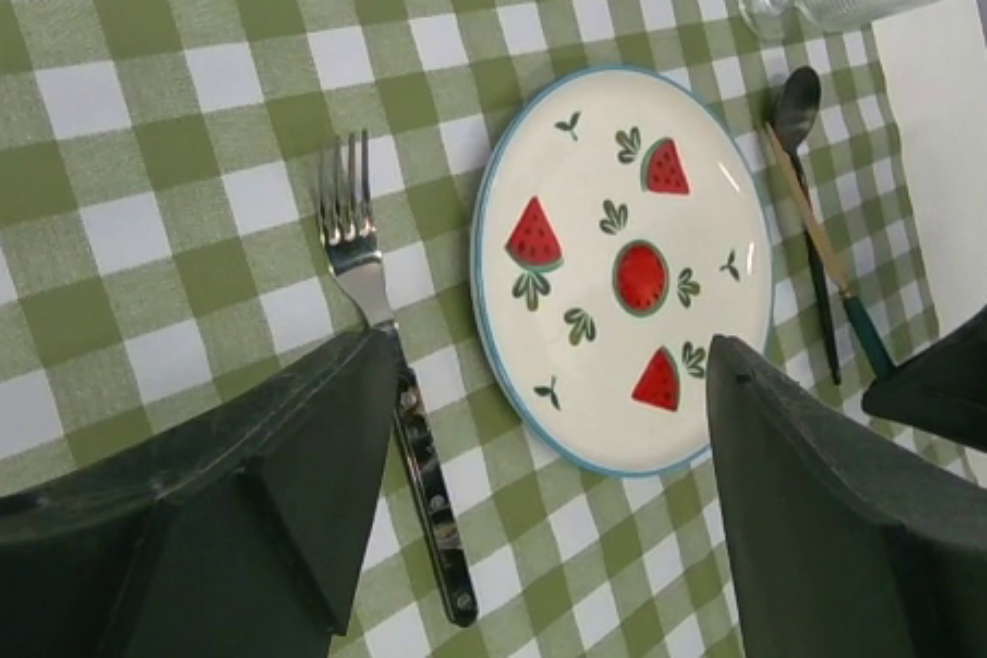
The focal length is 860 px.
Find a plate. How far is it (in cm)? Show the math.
Pixel: (619, 232)
Opposite edges: (620, 68), (620, 473)
Apparent size = 473 - 68 = 405 px
Real size ≈ 20.3 cm
Depth = focal length * real size / apparent size = 860 * 20.3 / 405 = 43.1 cm
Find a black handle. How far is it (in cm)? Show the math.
Pixel: (412, 423)
Opposite edges: (398, 379), (466, 623)
Apparent size = sqrt((466 - 398)^2 + (623 - 379)^2) = 253 px
Real size ≈ 11.0 cm
Depth = focal length * real size / apparent size = 860 * 11.0 / 253 = 37.4 cm
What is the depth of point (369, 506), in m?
0.13
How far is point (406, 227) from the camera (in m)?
0.37
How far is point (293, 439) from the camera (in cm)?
9.7
